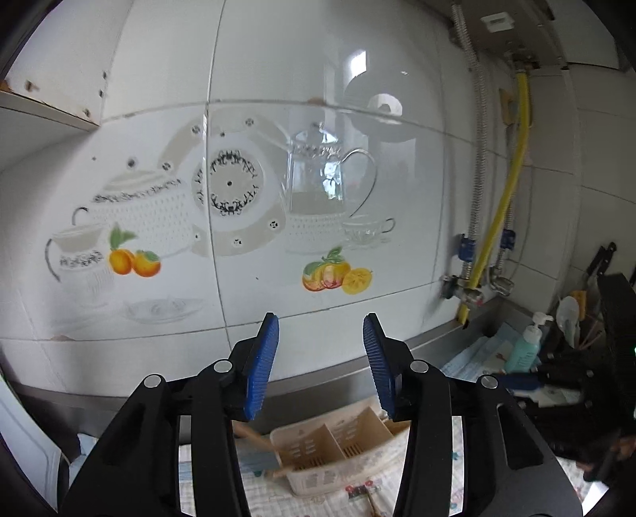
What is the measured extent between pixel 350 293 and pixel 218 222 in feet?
0.633

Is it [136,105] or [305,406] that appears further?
[305,406]

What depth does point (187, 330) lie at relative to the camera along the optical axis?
25.2cm

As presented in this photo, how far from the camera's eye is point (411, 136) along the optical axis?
29.2 cm

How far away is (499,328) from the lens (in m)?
0.521

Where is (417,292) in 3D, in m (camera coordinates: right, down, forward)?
(0.163, 0.060, 0.387)

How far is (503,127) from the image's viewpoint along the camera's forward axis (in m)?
0.375

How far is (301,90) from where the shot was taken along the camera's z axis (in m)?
0.222

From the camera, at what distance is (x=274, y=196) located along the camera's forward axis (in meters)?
0.250

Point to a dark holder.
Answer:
(588, 342)

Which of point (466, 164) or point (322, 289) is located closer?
point (322, 289)

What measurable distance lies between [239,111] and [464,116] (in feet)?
1.196

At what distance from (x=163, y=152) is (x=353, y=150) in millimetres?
209

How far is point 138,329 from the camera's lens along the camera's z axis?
0.739 feet

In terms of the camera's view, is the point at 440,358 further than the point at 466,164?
Yes

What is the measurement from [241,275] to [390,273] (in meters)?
0.208

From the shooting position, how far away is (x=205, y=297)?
252 mm

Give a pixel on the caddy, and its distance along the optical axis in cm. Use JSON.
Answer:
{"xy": [330, 449], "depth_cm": 23.5}

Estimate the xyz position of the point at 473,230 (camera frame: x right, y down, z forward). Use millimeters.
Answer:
(252, -44, 348)
